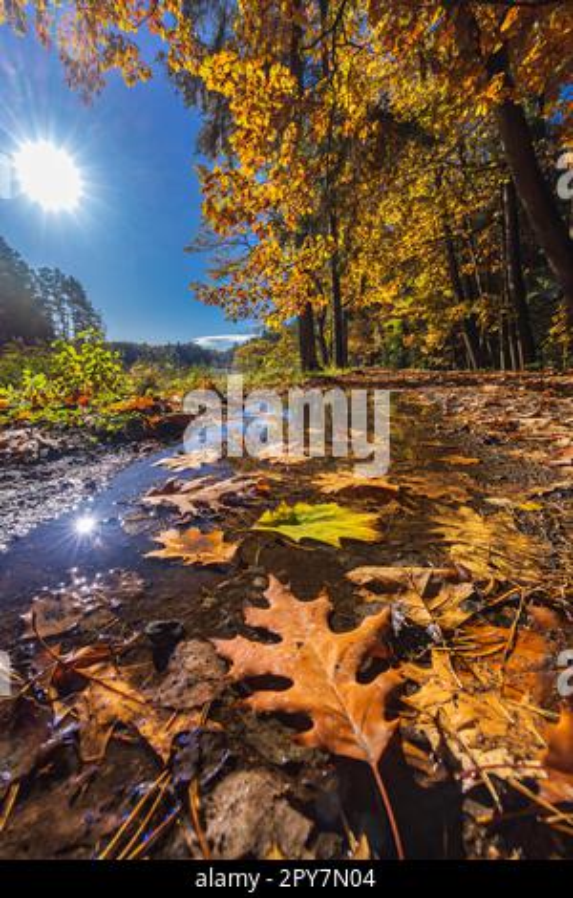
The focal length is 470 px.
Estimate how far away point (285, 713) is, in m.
0.292
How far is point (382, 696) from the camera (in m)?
0.291
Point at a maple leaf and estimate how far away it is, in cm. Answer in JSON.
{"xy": [319, 677], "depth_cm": 30.7}
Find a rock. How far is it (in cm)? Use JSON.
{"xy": [254, 818], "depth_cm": 24.6}
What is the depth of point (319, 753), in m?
0.272
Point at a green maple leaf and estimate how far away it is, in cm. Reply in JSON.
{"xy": [319, 524], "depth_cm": 52.3}
